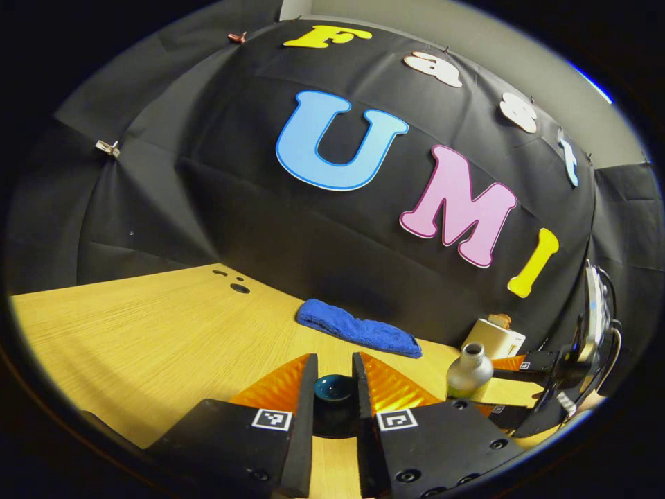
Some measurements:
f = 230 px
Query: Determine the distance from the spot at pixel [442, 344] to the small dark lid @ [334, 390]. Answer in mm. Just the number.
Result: 801
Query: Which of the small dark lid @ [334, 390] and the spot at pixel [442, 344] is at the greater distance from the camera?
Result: spot at pixel [442, 344]
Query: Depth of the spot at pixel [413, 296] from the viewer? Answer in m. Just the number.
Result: 0.667
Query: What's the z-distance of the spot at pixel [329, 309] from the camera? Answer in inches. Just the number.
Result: 24.9
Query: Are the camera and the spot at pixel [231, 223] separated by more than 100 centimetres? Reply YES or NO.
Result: NO
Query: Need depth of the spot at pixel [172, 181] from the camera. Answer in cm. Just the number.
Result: 55.2
